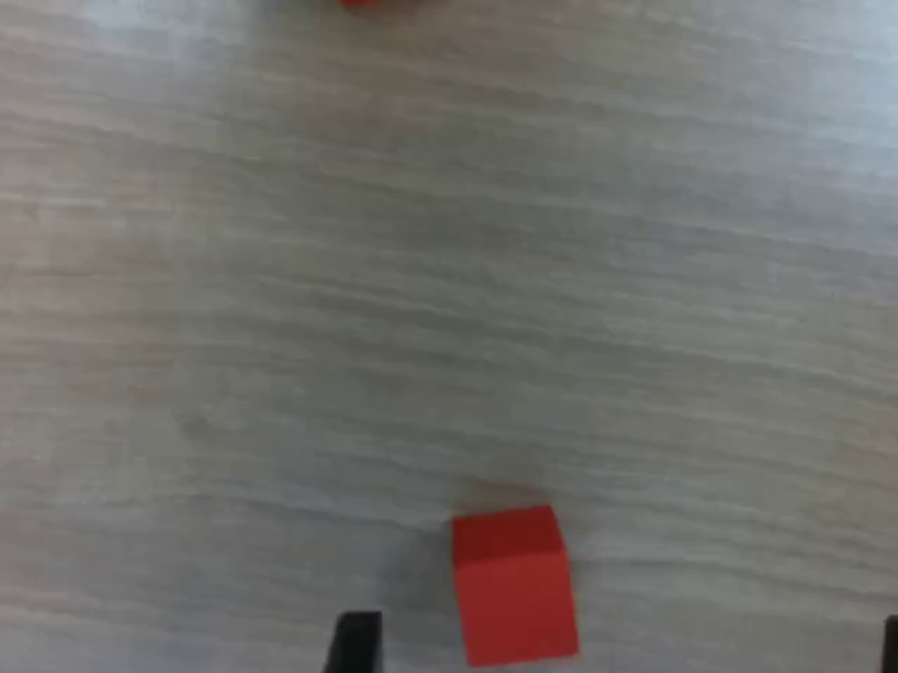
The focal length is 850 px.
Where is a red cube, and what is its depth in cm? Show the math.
Pixel: (510, 554)
Endpoints: (456, 594), (570, 578)
Size in pixels = sqrt((570 - 456)^2 + (594 - 578)^2) = 115 px
Physical size ≈ 2.5 cm
Distance = focal length * physical size / size in pixels = 850 * 2.5 / 115 = 18.5 cm
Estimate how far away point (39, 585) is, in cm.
21.5
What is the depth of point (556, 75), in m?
0.192
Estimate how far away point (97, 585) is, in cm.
21.6
